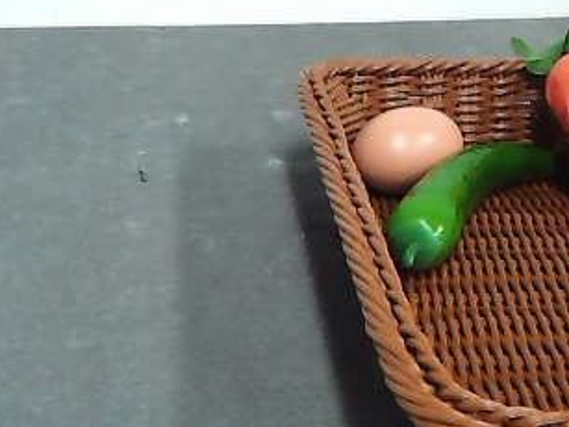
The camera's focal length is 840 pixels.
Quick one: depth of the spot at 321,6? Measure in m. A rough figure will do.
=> ~0.74 m
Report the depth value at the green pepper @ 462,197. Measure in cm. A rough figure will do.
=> ~38 cm
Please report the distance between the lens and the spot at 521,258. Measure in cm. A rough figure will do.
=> ~39 cm
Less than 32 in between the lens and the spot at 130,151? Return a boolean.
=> true
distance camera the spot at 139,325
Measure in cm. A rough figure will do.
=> ~35 cm
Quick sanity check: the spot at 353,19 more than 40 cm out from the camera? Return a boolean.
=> true
